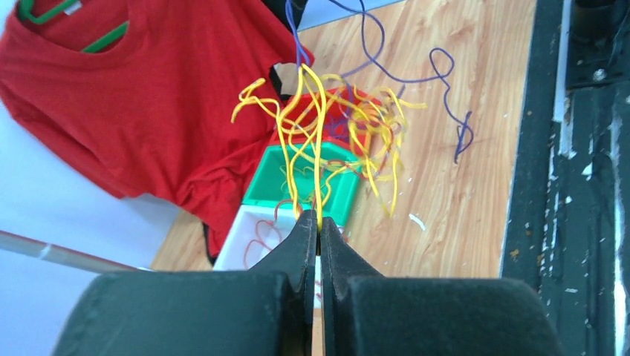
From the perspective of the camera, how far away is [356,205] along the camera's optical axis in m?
0.52

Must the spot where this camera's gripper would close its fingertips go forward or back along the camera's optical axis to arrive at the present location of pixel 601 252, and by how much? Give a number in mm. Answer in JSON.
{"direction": "forward", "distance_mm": 181}

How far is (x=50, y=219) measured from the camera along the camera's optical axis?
0.59 metres

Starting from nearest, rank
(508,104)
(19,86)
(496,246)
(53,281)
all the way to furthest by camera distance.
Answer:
1. (496,246)
2. (508,104)
3. (19,86)
4. (53,281)

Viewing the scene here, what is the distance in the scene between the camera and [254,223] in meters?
0.55

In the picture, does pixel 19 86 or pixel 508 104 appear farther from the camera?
pixel 19 86

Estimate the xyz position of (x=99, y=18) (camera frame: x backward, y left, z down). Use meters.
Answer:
(-0.503, 0.352, -0.259)

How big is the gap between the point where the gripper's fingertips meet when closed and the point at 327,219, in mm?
17

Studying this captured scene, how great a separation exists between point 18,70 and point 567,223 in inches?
31.61

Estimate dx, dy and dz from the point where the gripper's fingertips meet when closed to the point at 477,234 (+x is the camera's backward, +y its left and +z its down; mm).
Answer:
(-254, -199, 49)

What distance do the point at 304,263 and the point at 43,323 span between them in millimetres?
763

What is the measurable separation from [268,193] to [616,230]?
1.569ft

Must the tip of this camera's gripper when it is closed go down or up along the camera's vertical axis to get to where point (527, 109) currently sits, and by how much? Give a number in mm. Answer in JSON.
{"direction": "up", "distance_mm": 121}

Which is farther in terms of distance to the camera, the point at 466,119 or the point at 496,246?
the point at 466,119

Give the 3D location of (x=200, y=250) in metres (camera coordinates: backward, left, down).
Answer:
(-0.671, 0.252, 0.145)

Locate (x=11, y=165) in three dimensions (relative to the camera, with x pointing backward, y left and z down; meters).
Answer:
(-0.548, 0.534, -0.027)

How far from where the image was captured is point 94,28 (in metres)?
0.51

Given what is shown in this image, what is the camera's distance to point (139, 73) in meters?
0.56

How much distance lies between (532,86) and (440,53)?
0.18 meters

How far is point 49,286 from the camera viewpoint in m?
0.60

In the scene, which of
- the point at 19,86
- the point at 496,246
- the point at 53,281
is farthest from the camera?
the point at 53,281

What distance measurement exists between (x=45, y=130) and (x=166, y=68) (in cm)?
23.8

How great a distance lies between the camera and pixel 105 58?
1.747 feet

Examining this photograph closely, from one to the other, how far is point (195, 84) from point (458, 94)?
1.565 ft

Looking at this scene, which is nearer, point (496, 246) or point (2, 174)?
point (496, 246)

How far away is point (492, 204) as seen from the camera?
0.41 m

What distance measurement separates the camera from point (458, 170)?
0.46 metres
